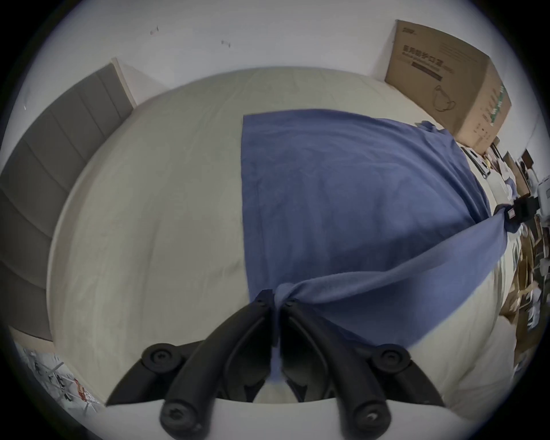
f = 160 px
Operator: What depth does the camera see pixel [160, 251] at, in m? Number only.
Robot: 0.158
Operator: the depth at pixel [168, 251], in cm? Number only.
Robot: 15.8
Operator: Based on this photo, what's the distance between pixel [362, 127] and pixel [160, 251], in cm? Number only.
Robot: 38.2
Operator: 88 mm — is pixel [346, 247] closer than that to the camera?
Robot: No.
